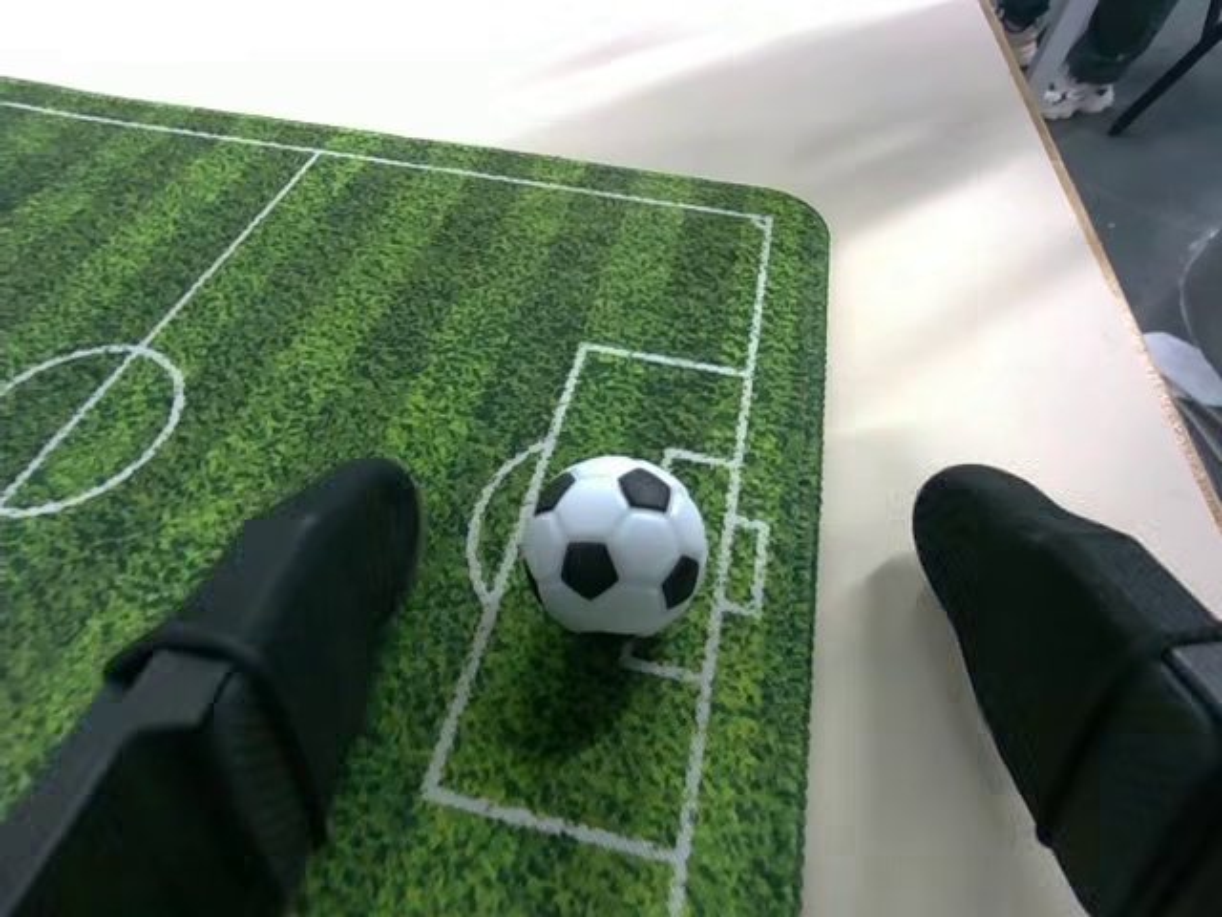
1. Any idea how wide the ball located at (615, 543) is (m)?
about 0.022 metres
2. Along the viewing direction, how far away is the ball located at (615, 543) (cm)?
about 8.3 centimetres
